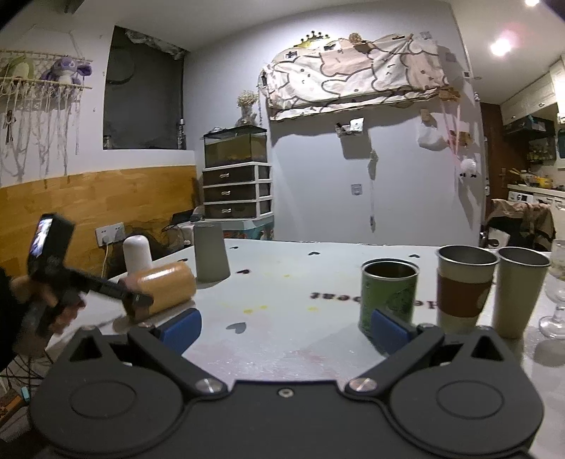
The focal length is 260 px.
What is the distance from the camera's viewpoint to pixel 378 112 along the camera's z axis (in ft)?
3.592

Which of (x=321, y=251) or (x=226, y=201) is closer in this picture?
(x=321, y=251)

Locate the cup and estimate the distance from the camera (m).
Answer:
(164,288), 0.340 m

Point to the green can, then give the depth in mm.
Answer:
(388,297), 268 mm

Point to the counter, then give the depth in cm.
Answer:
(282, 293), 43.8 cm

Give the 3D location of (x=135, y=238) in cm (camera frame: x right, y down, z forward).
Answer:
(-32.0, -1.3, 48.3)

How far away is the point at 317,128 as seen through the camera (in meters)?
1.239

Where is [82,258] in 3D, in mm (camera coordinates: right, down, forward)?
(-908, 65, 891)

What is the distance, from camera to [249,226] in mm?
1226

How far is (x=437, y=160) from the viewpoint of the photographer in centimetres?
104.2

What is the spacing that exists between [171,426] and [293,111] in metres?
1.384

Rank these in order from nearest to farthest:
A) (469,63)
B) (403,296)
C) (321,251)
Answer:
(403,296) < (321,251) < (469,63)

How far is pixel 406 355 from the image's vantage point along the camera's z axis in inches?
2.64

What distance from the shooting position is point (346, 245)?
2.328 feet

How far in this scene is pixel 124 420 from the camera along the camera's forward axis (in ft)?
0.124

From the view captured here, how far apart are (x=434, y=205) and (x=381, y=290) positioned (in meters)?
1.050

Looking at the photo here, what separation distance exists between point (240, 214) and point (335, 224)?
19.21 inches

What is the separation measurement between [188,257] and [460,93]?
133.9 cm

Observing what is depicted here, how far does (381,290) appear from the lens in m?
0.270

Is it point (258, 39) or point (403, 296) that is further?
point (258, 39)
